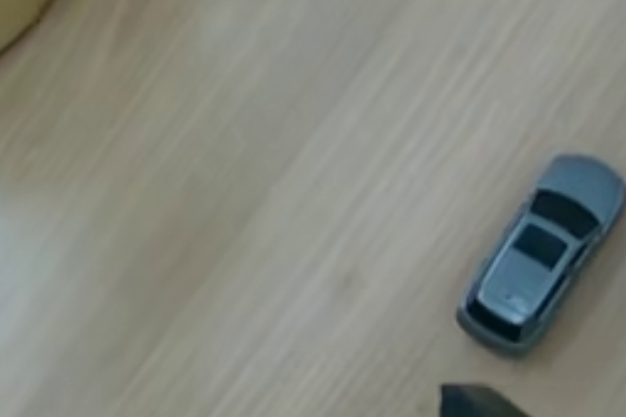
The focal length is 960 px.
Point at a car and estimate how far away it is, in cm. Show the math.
Position in the image: (516, 293)
Edge pixels: (483, 345), (602, 162)
Size in pixels = sqrt((602 - 483)^2 + (345 - 162)^2) = 218 px
True size ≈ 6.8 cm
Distance from the camera = focal length * true size / size in pixels = 960 * 6.8 / 218 = 29.9 cm
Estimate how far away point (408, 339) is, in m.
0.305
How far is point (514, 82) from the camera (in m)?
0.329
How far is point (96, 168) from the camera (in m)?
0.364
